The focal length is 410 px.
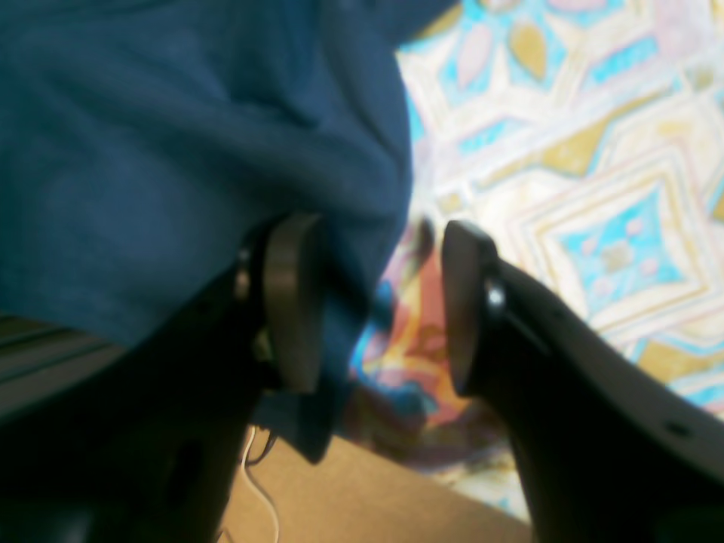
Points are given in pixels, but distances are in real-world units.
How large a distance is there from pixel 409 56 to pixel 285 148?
0.160 feet

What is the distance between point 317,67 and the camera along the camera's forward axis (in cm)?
12.0

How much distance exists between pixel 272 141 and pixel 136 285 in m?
0.065

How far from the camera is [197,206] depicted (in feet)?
0.435

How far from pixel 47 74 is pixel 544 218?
15.9 cm

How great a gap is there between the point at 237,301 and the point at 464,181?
80 millimetres

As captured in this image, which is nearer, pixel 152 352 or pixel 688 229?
pixel 152 352

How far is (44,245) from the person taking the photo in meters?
0.135

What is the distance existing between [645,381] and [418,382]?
3.22 inches

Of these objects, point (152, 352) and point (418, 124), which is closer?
point (152, 352)

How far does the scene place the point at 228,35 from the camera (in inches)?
4.84

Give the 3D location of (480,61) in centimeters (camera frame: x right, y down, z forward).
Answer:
(3.6, -6.4, 12.4)

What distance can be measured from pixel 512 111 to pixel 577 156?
0.077 feet

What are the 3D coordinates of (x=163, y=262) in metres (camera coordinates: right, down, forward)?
(-0.064, -0.003, 0.135)

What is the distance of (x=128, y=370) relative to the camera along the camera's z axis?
6.6 cm

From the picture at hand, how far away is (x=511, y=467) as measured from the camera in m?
0.133

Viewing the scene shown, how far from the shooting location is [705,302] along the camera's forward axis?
0.380 feet

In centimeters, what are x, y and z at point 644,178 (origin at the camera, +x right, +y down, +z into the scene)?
(8.2, -2.7, 11.7)

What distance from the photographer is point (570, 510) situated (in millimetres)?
67

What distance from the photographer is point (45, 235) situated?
0.134 metres

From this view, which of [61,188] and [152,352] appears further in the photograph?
[61,188]
